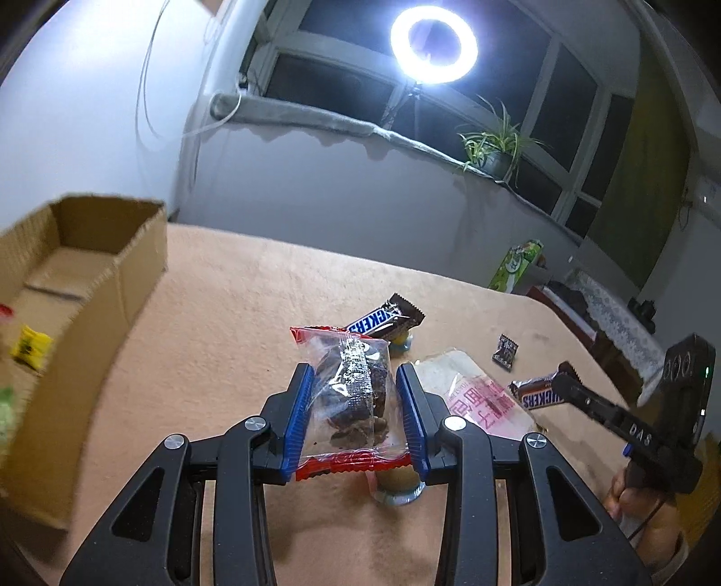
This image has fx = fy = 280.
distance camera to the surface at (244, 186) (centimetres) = 64
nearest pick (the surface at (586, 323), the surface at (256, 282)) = surface at (256, 282)
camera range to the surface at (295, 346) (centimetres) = 21
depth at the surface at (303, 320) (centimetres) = 24
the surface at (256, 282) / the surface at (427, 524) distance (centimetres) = 24
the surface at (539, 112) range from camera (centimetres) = 126
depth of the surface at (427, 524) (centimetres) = 12
